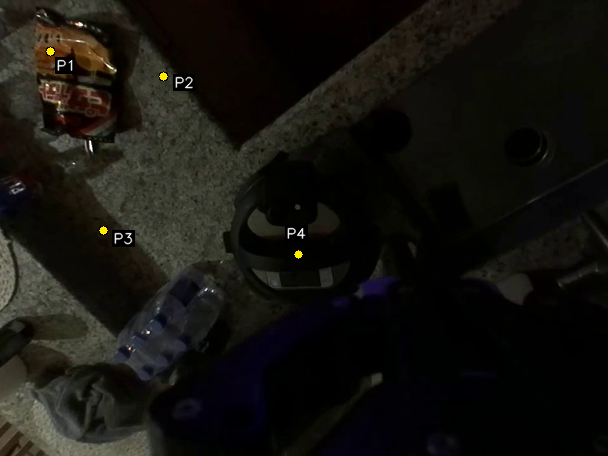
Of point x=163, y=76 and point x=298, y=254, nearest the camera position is point x=298, y=254.
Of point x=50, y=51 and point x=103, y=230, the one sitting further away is point x=103, y=230.
